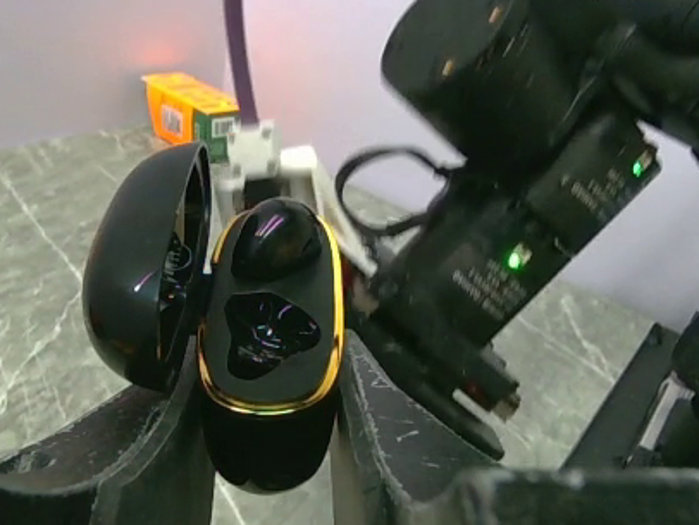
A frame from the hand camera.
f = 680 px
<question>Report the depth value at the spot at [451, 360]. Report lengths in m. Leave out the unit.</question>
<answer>0.270</answer>
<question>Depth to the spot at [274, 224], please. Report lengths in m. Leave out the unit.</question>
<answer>0.120</answer>
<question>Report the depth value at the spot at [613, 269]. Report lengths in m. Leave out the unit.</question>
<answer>0.774</answer>
